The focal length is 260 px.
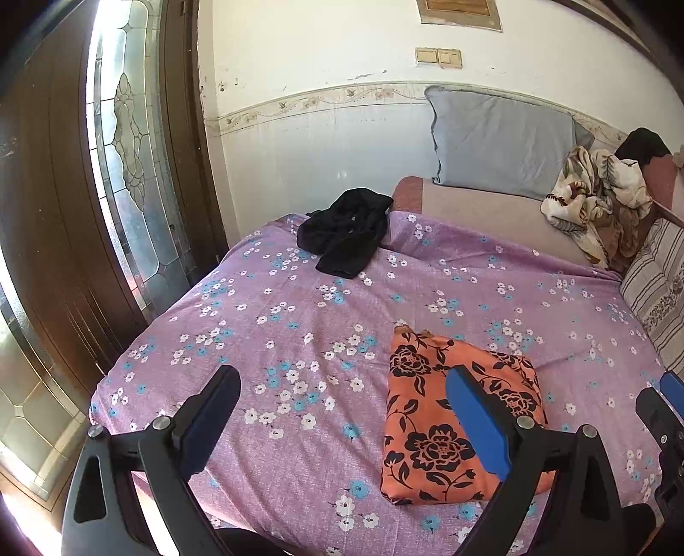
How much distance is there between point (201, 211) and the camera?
41.29 inches

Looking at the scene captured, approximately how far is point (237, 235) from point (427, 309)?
1105mm

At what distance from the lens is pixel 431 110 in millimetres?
742

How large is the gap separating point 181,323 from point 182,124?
898mm

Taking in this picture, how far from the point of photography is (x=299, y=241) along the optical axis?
776mm

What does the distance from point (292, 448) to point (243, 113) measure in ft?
4.14

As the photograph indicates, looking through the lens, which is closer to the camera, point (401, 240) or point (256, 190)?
point (401, 240)

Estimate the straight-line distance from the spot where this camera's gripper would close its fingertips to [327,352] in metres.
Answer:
0.33

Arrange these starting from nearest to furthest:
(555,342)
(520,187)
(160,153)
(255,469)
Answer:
1. (255,469)
2. (555,342)
3. (520,187)
4. (160,153)

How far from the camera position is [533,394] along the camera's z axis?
10.74 inches

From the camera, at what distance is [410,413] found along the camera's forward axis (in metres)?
0.28

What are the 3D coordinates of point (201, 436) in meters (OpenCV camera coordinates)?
(-0.047, 0.048, 0.070)

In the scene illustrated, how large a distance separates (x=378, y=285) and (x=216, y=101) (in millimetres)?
1179

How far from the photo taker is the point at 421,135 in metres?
0.81

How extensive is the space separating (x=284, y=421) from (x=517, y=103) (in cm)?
108.2

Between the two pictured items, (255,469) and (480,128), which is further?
(480,128)

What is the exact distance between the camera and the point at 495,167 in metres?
0.67

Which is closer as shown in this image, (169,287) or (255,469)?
(255,469)

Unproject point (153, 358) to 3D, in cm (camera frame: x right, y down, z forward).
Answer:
(-39.8, 13.7, 44.3)

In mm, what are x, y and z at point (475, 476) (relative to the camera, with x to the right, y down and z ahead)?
(141, 192, 199)

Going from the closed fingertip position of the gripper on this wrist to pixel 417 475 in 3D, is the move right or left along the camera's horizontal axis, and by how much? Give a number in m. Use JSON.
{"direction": "right", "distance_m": 0.077}

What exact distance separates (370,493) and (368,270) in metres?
0.54

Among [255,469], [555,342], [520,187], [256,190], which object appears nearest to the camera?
[255,469]

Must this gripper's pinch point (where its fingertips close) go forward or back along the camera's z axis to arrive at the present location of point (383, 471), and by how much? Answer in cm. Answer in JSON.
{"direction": "forward", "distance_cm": 10.2}

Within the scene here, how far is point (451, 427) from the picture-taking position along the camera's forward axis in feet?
0.88

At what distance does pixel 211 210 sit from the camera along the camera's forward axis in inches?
43.53

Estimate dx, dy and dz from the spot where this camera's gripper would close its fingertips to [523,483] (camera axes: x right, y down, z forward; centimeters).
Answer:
(4.6, 1.3, -9.0)
